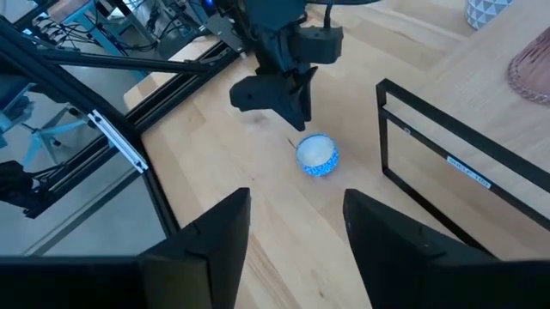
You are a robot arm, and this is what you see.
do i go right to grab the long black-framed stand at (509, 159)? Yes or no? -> yes
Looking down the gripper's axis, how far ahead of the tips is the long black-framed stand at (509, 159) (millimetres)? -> 73
